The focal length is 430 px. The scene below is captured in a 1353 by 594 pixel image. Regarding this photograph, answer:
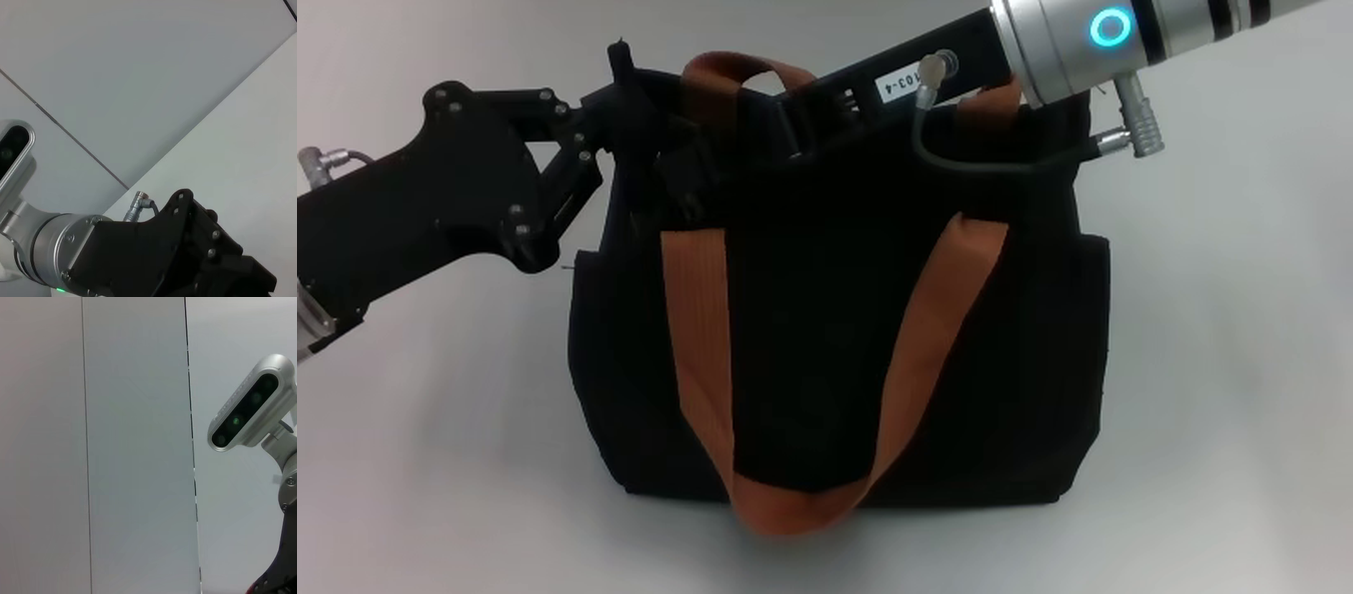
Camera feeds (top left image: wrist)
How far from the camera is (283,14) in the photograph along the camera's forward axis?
2.440 ft

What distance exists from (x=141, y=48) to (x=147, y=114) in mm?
112

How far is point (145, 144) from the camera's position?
75.4cm

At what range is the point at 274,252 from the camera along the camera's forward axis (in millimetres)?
470

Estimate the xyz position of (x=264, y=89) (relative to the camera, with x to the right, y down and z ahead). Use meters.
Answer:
(0.182, -0.092, 0.689)

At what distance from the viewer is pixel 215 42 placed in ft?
2.39

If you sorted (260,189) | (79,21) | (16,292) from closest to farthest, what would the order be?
(260,189) < (79,21) < (16,292)

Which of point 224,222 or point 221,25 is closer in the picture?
point 224,222

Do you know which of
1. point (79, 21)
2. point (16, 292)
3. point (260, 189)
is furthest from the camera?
point (16, 292)

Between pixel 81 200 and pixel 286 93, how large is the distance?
0.38 m

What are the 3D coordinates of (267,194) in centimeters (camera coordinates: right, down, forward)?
(14.4, 5.6, 53.3)

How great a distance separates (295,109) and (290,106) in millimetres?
12

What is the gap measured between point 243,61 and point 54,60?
0.32 m

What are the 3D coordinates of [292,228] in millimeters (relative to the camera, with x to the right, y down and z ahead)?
(155, 87, 474)

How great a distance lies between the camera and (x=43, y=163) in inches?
27.89

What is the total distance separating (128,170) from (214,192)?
0.676 ft

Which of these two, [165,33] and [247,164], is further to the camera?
[165,33]

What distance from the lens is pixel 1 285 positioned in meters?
0.78

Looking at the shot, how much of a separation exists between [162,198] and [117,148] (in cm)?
12.9

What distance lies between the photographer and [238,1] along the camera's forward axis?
71.3 centimetres

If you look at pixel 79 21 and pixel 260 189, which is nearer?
pixel 260 189

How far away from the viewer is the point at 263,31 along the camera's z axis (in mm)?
746
